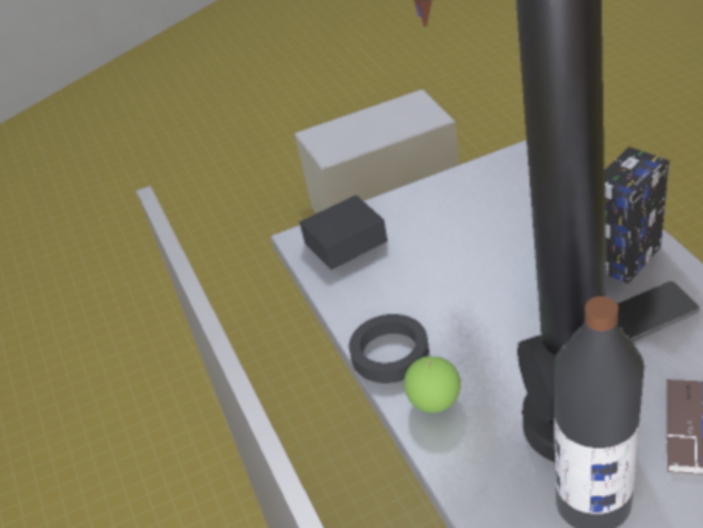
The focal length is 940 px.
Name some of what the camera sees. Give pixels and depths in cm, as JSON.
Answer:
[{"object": "bottle", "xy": [596, 421], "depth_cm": 89.0}, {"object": "box", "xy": [633, 211], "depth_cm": 122.2}, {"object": "phone", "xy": [655, 309], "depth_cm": 124.8}]

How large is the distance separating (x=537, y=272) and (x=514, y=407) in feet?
0.852

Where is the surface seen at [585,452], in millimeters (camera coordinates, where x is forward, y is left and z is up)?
(927, -238, -192)

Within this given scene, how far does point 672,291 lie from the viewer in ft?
4.166

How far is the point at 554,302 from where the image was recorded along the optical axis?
973mm

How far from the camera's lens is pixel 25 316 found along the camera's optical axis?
268.2 centimetres

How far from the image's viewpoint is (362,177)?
260.6cm

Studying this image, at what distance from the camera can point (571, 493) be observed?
987mm

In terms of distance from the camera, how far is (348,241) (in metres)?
1.414

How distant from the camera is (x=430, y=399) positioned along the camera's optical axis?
1147 mm

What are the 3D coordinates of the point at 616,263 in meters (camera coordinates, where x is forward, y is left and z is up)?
(1.298, -0.376, 0.002)

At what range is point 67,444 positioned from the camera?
2300 millimetres
